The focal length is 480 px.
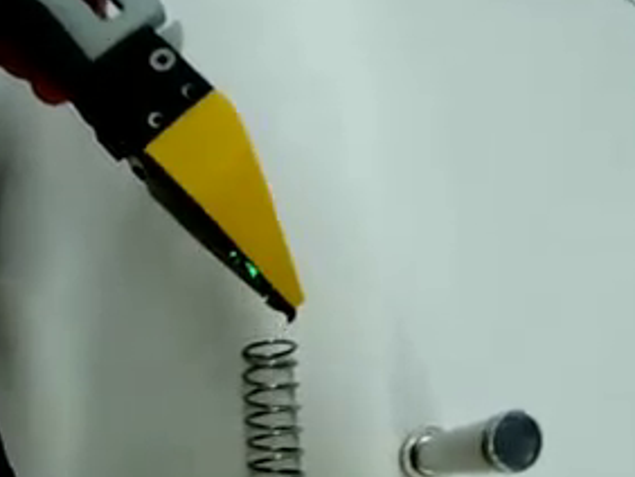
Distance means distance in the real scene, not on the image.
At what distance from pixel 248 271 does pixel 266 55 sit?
13.3 cm

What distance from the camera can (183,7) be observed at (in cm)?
21.5

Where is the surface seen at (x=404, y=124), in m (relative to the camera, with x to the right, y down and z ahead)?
(0.034, -0.045, 0.181)

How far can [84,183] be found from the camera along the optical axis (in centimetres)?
16.1

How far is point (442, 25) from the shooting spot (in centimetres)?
21.6

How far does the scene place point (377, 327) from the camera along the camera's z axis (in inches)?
5.58

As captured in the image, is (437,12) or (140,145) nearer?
(140,145)

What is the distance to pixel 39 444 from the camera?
0.382ft

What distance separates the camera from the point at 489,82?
0.650ft

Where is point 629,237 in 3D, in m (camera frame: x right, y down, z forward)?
(0.128, -0.003, 0.164)

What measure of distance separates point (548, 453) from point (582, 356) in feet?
0.116

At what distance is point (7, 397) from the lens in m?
0.122

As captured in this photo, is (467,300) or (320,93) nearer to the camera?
(467,300)

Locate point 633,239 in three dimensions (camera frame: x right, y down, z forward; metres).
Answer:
(0.130, -0.002, 0.164)

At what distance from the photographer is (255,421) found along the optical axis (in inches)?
4.92

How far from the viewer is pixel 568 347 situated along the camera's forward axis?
14.2cm

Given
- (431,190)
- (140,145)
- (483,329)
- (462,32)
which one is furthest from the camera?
(462,32)

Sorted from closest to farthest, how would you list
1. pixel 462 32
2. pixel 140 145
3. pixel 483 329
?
1. pixel 140 145
2. pixel 483 329
3. pixel 462 32

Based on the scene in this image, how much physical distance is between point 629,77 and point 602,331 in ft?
0.531

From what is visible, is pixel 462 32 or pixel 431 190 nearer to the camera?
pixel 431 190

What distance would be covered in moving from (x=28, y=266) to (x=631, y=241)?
0.230m

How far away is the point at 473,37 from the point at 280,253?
0.589 ft

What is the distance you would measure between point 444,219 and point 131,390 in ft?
0.382
